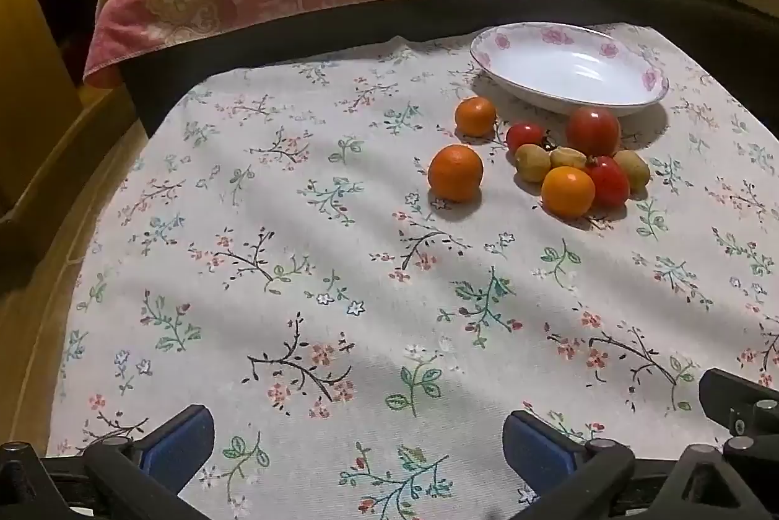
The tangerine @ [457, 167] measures 3cm across.
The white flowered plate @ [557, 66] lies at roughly 38cm from the camera.
